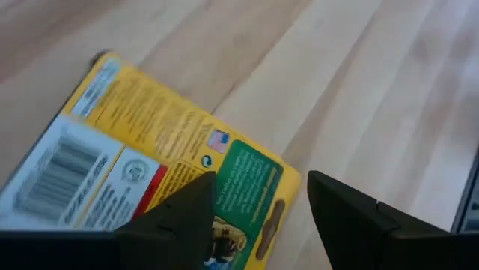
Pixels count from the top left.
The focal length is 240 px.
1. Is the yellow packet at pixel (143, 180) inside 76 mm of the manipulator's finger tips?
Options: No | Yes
Yes
